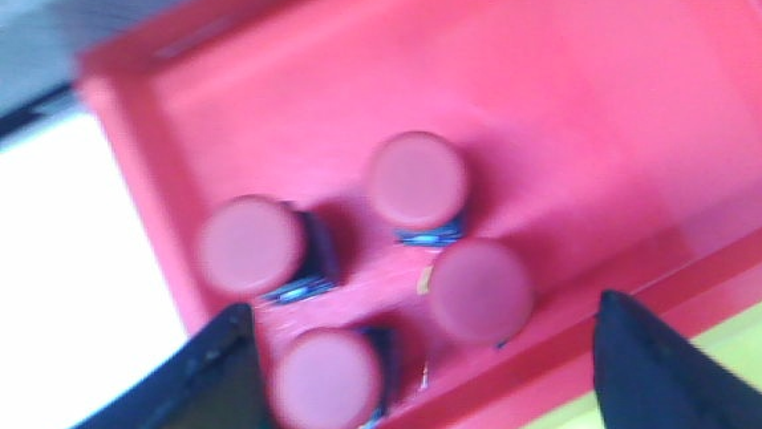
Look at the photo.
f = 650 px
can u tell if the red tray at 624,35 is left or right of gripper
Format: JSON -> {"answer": "right"}
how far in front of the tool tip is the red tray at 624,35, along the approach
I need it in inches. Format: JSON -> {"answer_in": 9.0}
